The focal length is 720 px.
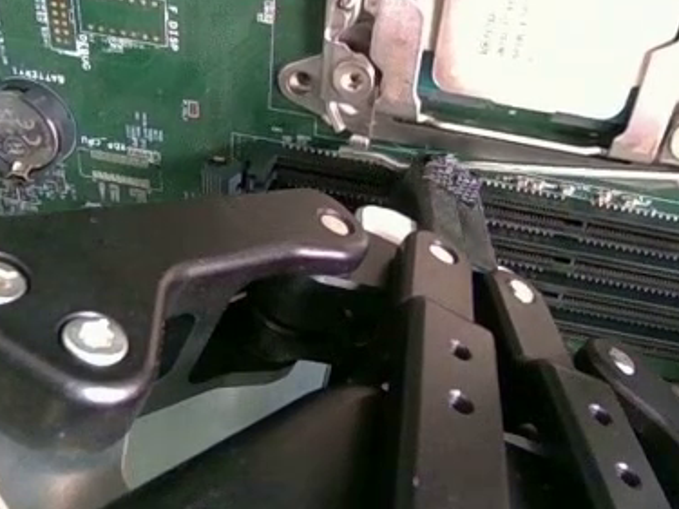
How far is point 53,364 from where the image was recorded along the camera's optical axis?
68mm

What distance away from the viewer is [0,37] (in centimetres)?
16.6

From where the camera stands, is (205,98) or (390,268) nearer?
(390,268)

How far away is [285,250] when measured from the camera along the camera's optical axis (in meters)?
0.103

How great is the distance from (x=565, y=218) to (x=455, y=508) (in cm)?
10.5

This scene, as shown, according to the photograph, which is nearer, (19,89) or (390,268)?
(390,268)

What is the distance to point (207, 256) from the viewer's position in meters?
0.093

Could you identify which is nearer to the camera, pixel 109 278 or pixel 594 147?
pixel 109 278

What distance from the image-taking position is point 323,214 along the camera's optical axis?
114 mm

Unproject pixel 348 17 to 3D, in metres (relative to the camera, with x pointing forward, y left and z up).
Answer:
(0.140, -0.002, 0.047)

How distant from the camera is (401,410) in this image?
8.0 centimetres

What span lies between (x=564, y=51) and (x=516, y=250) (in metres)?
0.050

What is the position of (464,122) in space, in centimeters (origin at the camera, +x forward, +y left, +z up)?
(15.0, -2.6, 2.8)

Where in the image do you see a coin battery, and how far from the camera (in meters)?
(17, 125), 0.171 meters

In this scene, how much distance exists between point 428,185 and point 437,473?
8.3 centimetres

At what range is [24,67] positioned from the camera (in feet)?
0.556

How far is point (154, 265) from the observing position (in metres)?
0.087

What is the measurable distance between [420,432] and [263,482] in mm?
17
